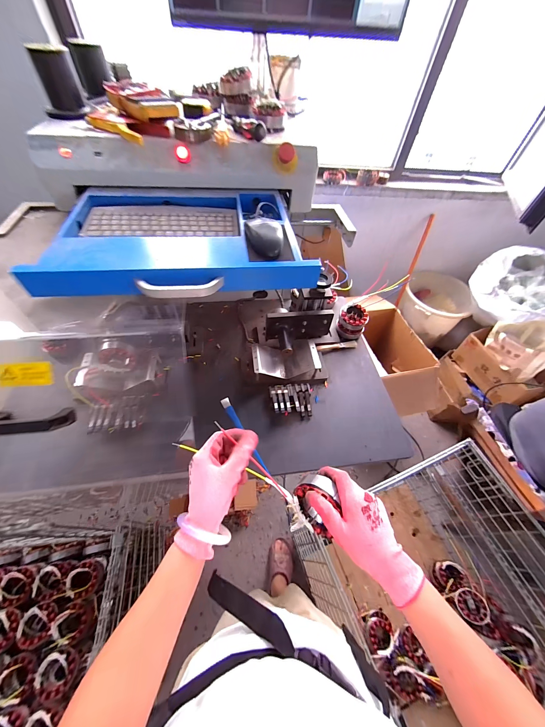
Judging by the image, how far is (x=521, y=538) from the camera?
2.496ft

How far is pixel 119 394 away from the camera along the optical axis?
0.655 meters

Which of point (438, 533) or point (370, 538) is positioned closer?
point (370, 538)

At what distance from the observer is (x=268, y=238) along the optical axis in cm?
43.8

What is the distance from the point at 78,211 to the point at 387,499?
1.450 metres

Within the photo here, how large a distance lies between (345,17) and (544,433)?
121.4 centimetres

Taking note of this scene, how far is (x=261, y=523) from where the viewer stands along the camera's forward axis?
120.5 centimetres

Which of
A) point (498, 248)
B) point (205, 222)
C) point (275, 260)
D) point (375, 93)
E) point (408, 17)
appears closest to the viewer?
point (275, 260)

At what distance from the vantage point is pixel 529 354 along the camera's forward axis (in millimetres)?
1099

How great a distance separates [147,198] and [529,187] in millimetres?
1415

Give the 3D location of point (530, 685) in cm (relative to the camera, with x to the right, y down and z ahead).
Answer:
(79.9, 99.7, 79.3)

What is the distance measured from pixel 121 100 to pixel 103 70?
0.835 ft

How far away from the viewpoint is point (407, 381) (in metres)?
1.225

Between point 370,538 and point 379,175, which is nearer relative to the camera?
point 370,538

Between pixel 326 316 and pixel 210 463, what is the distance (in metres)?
0.537

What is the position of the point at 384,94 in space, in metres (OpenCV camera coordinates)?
(0.506, -1.213, 1.154)

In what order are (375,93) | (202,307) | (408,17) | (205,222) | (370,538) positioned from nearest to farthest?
(370,538)
(205,222)
(202,307)
(408,17)
(375,93)

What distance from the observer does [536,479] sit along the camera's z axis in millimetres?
842

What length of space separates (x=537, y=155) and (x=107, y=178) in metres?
1.582

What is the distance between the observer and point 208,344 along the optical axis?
2.571ft

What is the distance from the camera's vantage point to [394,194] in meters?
1.302

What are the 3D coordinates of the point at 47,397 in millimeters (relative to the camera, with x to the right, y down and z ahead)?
(-643, 97, 732)
